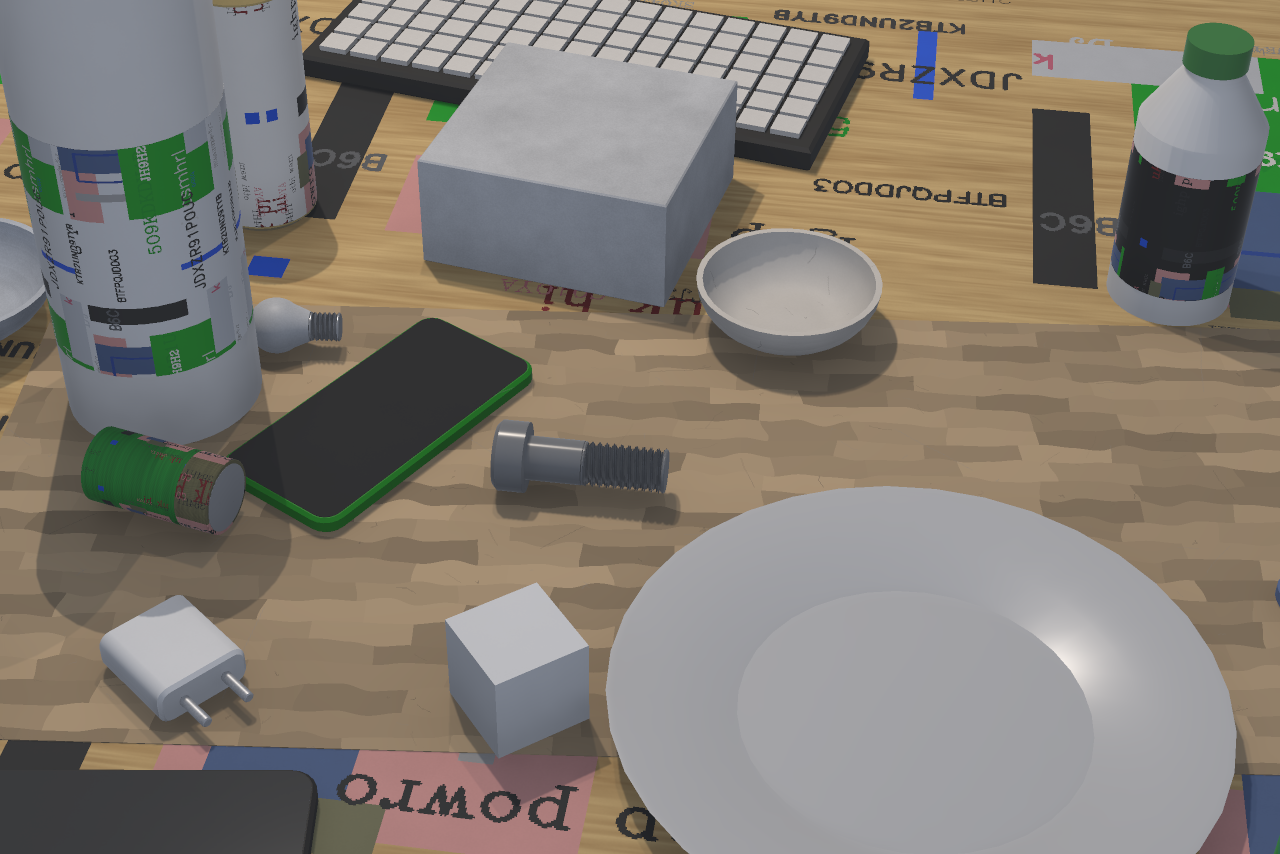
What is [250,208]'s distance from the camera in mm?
1048

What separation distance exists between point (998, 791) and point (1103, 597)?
110mm

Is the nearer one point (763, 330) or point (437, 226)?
point (763, 330)

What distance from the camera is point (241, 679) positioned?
81.8 cm

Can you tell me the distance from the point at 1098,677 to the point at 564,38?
54.1 centimetres

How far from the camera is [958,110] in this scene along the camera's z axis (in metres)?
1.162

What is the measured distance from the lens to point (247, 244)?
1.052 metres

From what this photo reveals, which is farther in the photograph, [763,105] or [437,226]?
[763,105]

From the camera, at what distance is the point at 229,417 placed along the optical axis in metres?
0.936

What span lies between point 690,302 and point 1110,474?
0.224 m

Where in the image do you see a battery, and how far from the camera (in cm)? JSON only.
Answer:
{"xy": [163, 480], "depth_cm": 86.6}

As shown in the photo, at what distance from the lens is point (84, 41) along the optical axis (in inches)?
31.40

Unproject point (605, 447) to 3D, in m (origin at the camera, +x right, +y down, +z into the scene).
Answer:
(-0.015, 0.009, 0.892)

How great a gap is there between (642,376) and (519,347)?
62mm

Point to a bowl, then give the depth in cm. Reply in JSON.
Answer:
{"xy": [788, 290], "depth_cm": 101.8}

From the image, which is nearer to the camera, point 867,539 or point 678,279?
point 867,539

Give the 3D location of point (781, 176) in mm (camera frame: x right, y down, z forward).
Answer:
(76, -134, 1107)

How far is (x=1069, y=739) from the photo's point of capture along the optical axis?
79.3cm

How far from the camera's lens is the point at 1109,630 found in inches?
32.62
